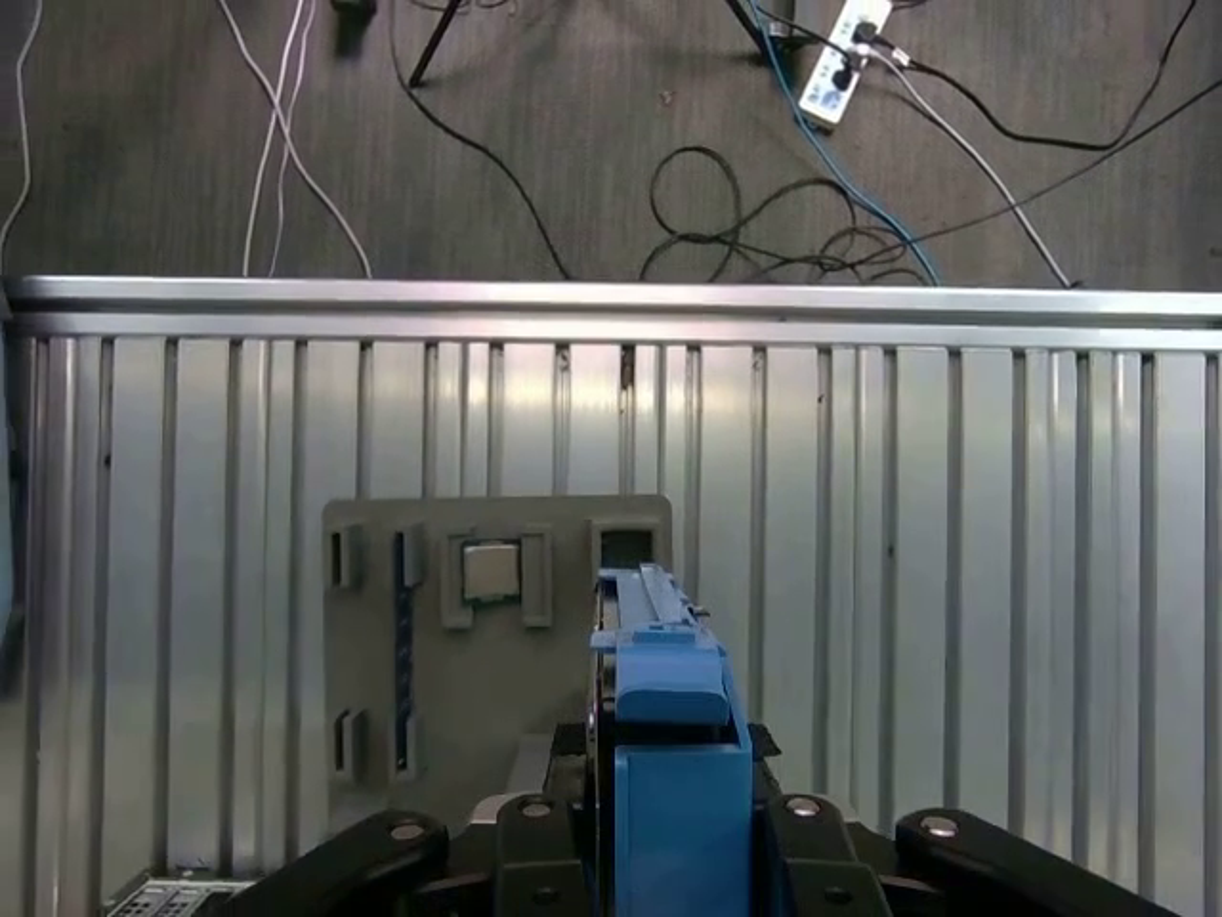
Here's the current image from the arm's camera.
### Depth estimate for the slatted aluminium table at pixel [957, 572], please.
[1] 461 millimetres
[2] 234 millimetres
1

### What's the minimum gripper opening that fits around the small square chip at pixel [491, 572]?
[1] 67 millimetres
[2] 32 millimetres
2

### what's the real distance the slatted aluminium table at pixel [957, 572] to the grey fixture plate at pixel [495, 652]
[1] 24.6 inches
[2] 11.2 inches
2

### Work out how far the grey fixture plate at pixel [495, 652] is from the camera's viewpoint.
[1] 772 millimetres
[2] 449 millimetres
2

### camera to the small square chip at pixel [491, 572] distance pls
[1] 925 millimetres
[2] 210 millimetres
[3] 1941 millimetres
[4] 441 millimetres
4

